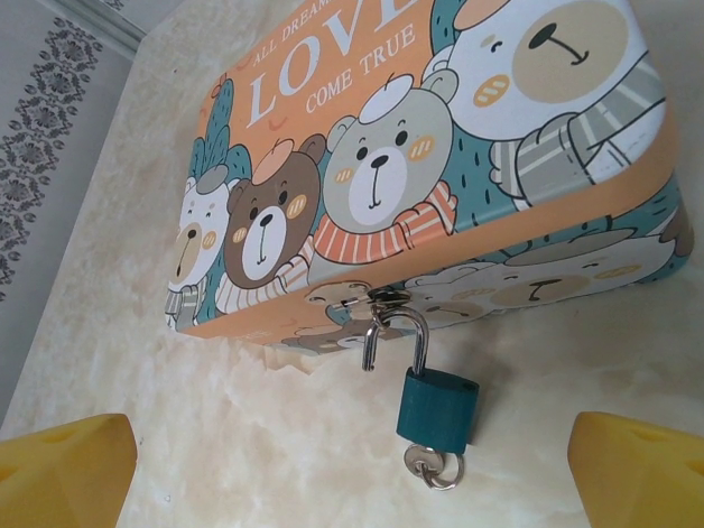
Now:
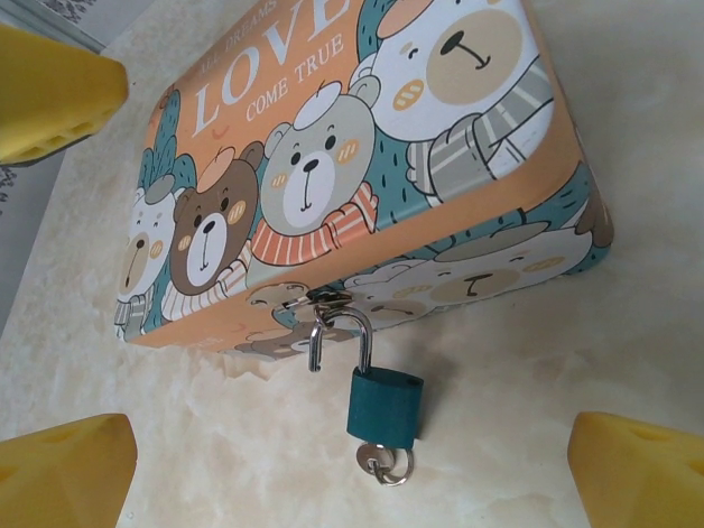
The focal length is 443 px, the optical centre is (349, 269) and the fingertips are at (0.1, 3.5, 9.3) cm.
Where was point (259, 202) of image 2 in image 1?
[322, 197]
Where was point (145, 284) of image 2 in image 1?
[197, 274]
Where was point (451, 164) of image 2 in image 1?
[542, 166]
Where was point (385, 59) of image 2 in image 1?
[463, 53]
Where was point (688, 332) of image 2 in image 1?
out of view
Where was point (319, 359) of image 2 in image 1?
[373, 359]
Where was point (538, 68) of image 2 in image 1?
[647, 65]
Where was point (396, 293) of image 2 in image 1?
[456, 294]
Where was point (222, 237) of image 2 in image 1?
[281, 231]
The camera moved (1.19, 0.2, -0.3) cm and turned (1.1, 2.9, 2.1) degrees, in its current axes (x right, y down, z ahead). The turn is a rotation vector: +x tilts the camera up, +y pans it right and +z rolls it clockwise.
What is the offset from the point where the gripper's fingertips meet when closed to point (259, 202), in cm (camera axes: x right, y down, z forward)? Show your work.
In image 1: (322, 197)
Lens distortion: small
Without the rotation = (322, 197) rotated by (-1.1, -2.9, -2.1) degrees = (297, 207)
Parallax in x = 297 - 259 = 38 px
Pixels from centre = 297 - 349 = -52 px
Depth = (focal length × move right - pixels from centre × move ahead) / parallax = (443 × 1.19 - (-52) × (-0.3)) / 38 = (527.17 - 15.6) / 38 = 511.57 / 38 = 13.5 cm
Right of the camera = (x - centre x) × depth / focal length = (259 - 349) × 13.5 / 443 = -2.7 cm
Down from the camera = (y - centre y) × depth / focal length = (202 - 269) × 13.5 / 443 = -2.0 cm
From the fingertips = (right, down, depth) - fingertips = (-2.7, -2.0, 13.5) - (0.1, 3.5, 9.3) = (-2.8, -5.5, 4.2) cm
Between the fingers? no
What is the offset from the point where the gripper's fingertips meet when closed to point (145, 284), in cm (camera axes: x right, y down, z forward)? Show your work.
In image 1: (197, 274)
Lens distortion: small
Without the rotation = (197, 274) rotated by (-1.1, -2.9, -2.1) degrees = (172, 289)
Parallax in x = 172 - 145 = 27 px
Pixels from centre = 172 - 349 = -177 px
Depth = (focal length × move right - pixels from centre × move ahead) / parallax = (443 × 1.19 - (-177) × (-0.3)) / 27 = (527.17 - 53.1) / 27 = 474.07 / 27 = 17.6 cm
Right of the camera = (x - centre x) × depth / focal length = (145 - 349) × 17.6 / 443 = -8.1 cm
Down from the camera = (y - centre y) × depth / focal length = (284 - 269) × 17.6 / 443 = 0.6 cm
From the fingertips = (right, down, depth) - fingertips = (-8.1, 0.6, 17.6) - (0.1, 3.5, 9.3) = (-8.2, -2.9, 8.3) cm
Between the fingers? no
